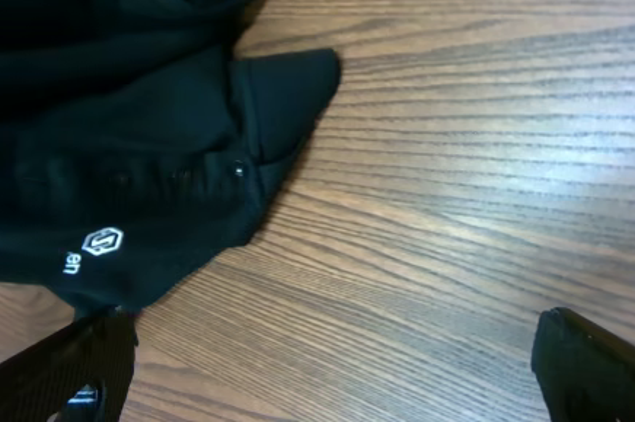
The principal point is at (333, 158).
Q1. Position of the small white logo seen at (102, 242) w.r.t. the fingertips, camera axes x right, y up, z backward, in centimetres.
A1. (-16.1, -2.4, -23.3)

